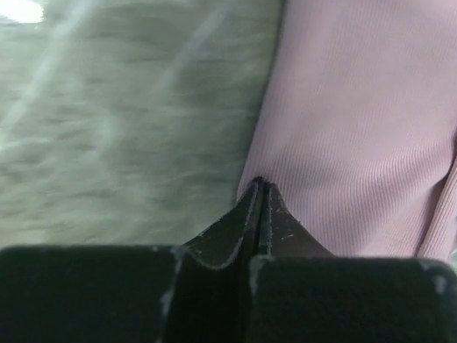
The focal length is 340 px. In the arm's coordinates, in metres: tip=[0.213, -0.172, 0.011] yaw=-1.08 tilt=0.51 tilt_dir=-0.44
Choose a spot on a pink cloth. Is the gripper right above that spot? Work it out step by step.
Pink cloth: at (411, 108)
Where the gripper would land: (262, 184)
Gap right in the picture ≈ 0.072 m
Gap up in the picture ≈ 0.026 m
Picture right, in the arm's axes = (cos(yaw), sin(yaw)) = (cos(-1.08), sin(-1.08)) = (0.471, -0.882)
Picture up, in the arm's axes = (-sin(yaw), cos(yaw)) = (0.882, 0.471)
Move = gap right · picture right + gap up · picture up = 0.072 · (0.471, -0.882) + 0.026 · (0.882, 0.471) = (0.057, -0.051) m
New position = tip + move = (0.213, -0.172) + (0.057, -0.051) = (0.270, -0.223) m
Length of the move = √(0.057² + (-0.051)²) = 0.076 m
Lined up (within 0.02 m)? 0.076 ≥ 0.02, so no
